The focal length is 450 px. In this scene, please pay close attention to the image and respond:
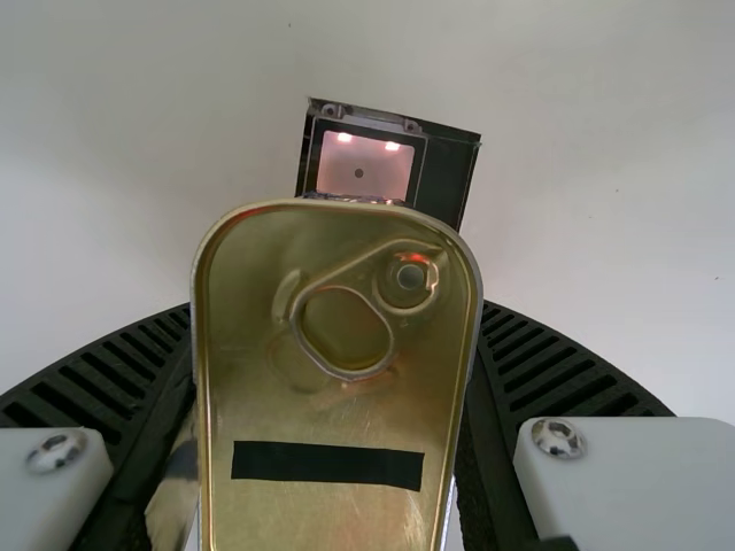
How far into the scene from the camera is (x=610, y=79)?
0.180 metres

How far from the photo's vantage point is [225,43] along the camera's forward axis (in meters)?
0.157

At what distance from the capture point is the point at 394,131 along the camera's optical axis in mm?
173

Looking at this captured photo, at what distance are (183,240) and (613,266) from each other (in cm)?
18.8

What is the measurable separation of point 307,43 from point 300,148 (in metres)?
0.037

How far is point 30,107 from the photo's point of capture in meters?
0.154

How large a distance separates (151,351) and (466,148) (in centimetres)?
13.7

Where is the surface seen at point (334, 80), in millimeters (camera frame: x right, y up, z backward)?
(-12, 70, -166)

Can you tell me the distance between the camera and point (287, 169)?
6.77 inches

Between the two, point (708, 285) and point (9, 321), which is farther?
point (708, 285)

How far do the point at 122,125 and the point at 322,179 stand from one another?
0.243ft

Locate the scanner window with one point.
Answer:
[364, 169]

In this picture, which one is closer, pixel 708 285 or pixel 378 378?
pixel 378 378

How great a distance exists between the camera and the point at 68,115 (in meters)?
0.156

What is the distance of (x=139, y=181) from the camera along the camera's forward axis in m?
0.166

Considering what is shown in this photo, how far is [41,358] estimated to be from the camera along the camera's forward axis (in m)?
0.179

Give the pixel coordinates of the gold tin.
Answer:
(346, 419)

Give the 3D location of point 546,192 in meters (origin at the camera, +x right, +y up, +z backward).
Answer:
(0.076, 0.032, -0.190)

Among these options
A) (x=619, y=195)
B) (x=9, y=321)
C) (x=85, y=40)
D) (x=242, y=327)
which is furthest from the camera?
(x=619, y=195)
